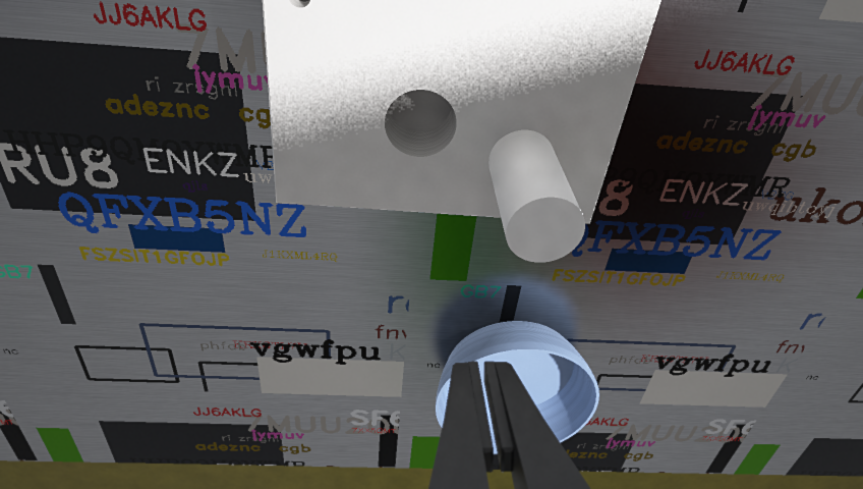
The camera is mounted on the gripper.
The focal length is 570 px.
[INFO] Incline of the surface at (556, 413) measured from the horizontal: 73 degrees
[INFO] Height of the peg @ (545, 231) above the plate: 4 cm
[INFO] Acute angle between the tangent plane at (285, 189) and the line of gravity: 90 degrees
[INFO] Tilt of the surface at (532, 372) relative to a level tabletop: 0 degrees
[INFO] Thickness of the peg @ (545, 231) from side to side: 2 cm
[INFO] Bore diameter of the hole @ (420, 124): 2 cm
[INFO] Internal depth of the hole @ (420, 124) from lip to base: 2 cm
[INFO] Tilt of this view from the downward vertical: 36 degrees
